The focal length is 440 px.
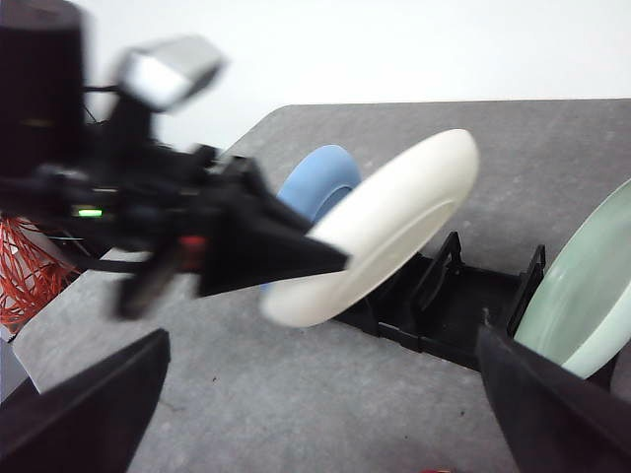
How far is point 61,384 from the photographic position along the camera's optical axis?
0.089 metres

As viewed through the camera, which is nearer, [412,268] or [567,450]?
[567,450]

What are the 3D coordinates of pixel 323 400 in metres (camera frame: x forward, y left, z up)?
(0.468, 0.000, -0.173)

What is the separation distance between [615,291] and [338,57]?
713 mm

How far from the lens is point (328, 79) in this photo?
96.5 centimetres

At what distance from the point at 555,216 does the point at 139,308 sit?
1.566 ft

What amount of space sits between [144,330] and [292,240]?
1.664 ft

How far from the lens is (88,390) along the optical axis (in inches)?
3.41

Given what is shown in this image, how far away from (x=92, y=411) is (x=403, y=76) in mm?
856

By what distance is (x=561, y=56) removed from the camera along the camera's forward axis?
0.658m

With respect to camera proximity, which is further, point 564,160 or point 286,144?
point 286,144

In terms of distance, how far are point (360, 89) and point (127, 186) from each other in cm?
76.8

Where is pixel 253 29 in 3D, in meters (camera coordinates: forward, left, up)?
(0.988, 0.155, 0.455)

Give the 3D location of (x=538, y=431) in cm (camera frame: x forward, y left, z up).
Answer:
(9.3, -4.5, -4.1)

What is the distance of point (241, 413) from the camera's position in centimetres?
49.4

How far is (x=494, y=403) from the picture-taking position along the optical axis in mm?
112

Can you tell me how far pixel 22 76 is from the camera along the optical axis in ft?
0.672

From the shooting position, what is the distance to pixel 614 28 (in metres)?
0.591

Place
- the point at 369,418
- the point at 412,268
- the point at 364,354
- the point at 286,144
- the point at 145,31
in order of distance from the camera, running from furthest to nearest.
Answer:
the point at 145,31 > the point at 286,144 > the point at 412,268 > the point at 364,354 > the point at 369,418

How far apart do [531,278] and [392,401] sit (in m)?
0.178

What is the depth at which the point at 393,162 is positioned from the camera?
0.273 m

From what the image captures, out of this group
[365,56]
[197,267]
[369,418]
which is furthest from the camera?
[365,56]

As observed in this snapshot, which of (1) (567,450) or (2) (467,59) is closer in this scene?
(1) (567,450)
